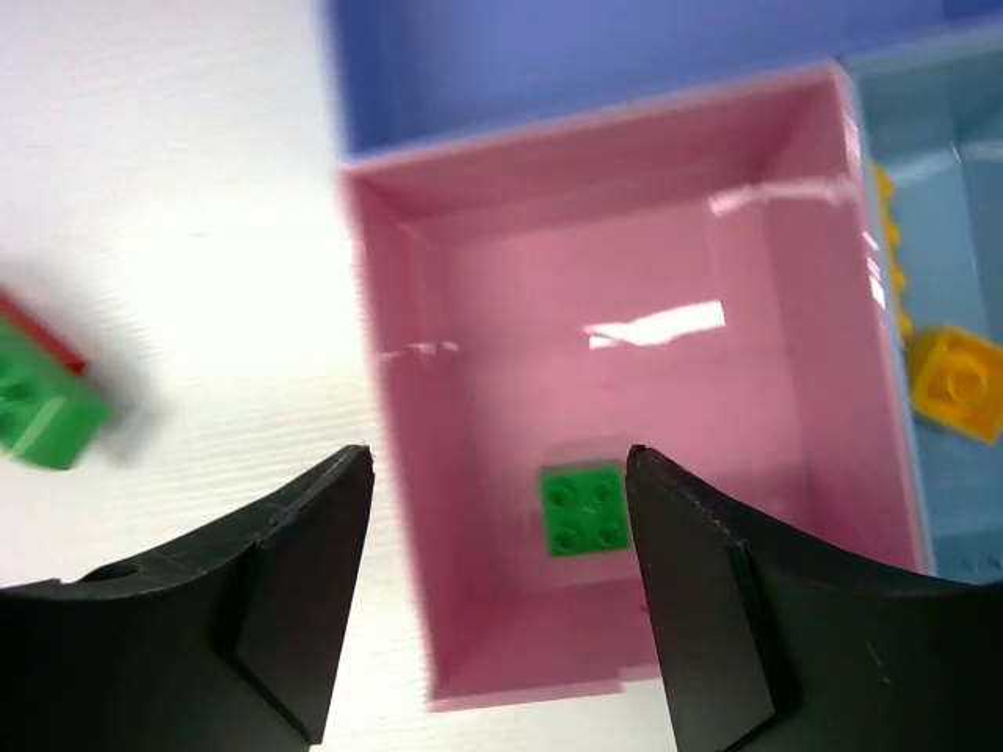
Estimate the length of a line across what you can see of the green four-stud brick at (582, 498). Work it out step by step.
Actual span ~ 3.4 cm
Opposite edges: (579, 464), (589, 553)
Apparent span = sqrt((589 - 579)**2 + (553 - 464)**2) = 90 px
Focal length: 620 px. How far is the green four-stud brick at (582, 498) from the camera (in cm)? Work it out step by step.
Distance from the camera = focal length * actual span / apparent span = 620 * 3.4 / 90 = 23.4 cm
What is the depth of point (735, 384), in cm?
24.1
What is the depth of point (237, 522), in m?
0.10
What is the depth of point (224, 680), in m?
0.07
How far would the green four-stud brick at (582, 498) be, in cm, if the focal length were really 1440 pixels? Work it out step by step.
Distance from the camera = focal length * actual span / apparent span = 1440 * 3.4 / 90 = 54.4 cm
